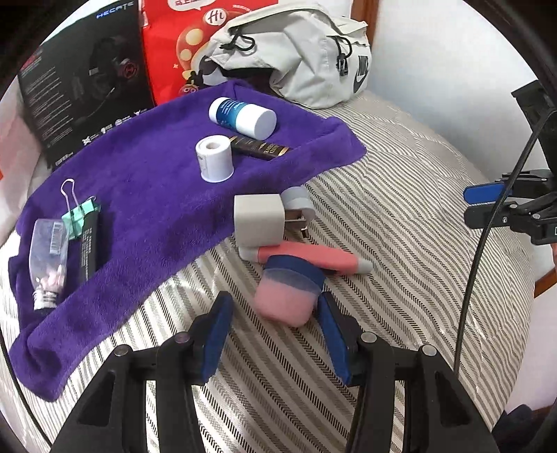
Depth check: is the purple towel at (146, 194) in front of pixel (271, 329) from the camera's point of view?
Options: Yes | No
No
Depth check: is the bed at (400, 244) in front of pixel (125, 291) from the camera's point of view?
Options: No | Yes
No
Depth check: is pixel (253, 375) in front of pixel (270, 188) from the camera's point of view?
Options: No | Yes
Yes
